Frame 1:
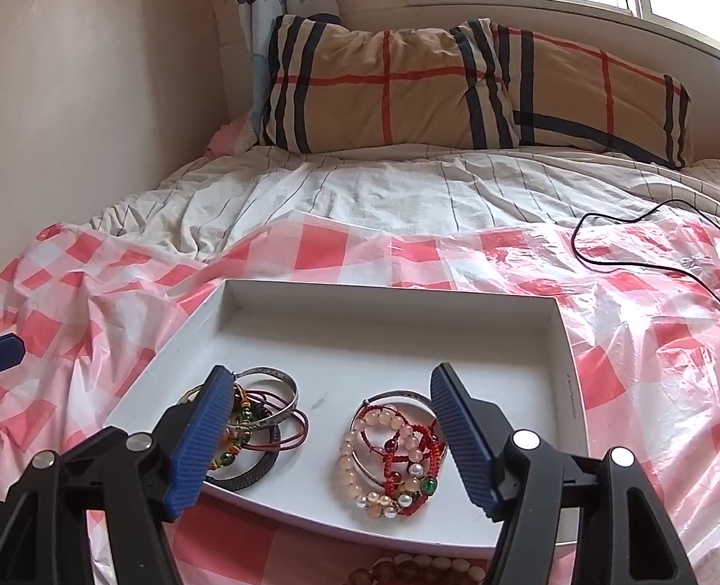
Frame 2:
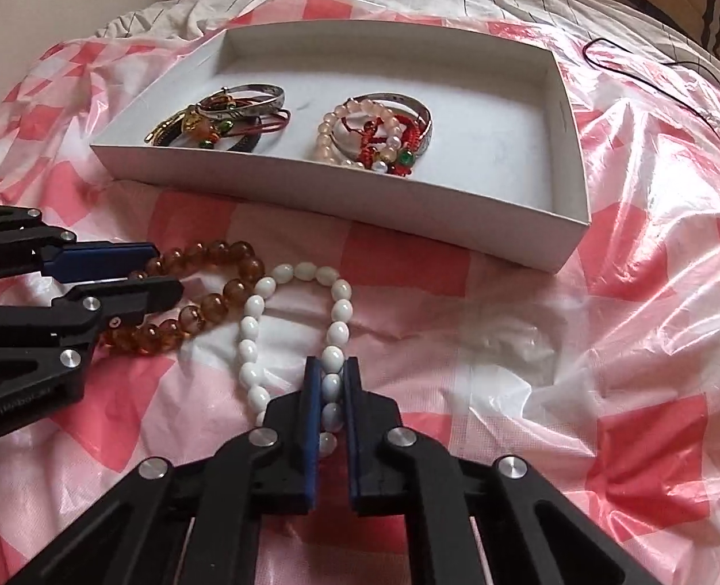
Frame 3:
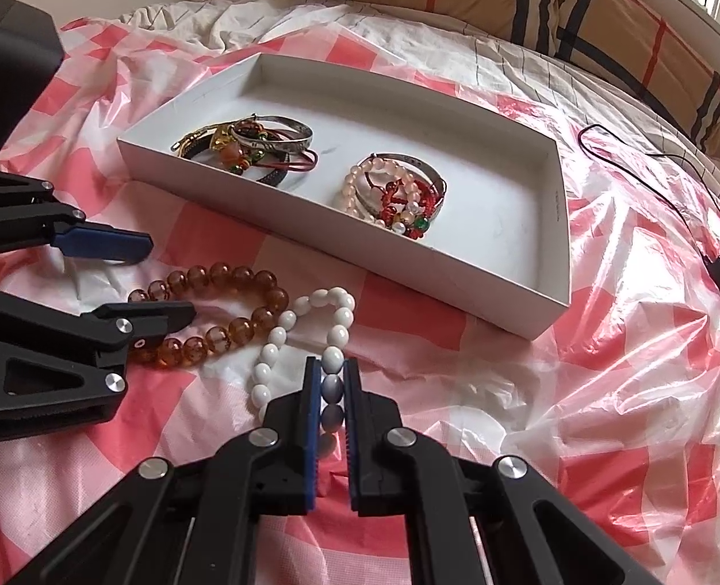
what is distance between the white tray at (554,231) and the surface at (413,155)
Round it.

12 cm

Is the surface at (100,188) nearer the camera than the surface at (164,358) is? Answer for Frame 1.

no

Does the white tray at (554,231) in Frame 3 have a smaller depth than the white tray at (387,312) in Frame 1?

yes

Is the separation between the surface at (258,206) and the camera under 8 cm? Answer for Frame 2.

no

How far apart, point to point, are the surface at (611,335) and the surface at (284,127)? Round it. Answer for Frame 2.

20 cm

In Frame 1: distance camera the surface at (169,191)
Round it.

69 cm

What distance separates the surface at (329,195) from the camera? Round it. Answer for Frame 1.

61 cm

